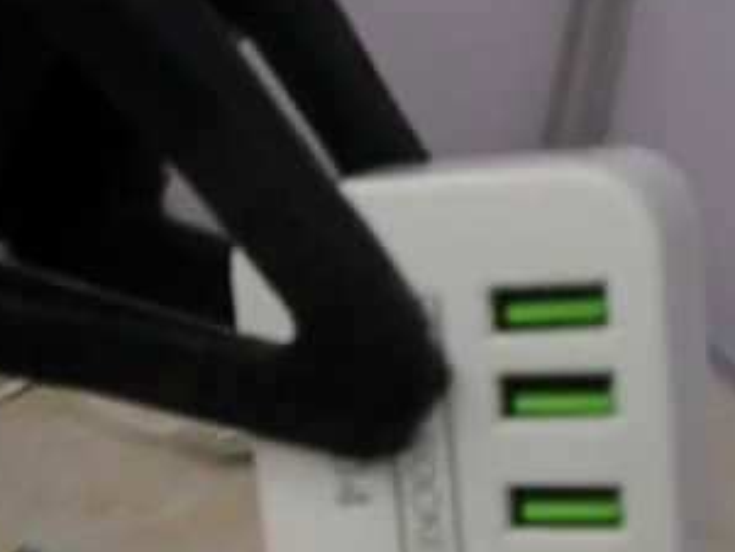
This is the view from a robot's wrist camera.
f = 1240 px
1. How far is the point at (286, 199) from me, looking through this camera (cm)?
It's about 12.7 centimetres away.
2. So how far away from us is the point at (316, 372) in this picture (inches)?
5.2 inches.
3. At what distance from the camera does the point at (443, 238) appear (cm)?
Somewhere near 13.1 centimetres.
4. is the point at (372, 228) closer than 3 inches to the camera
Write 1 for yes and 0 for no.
0
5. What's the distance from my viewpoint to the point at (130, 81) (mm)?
Roughly 127 millimetres.
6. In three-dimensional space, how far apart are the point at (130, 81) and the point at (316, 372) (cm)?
They're about 3.6 centimetres apart.
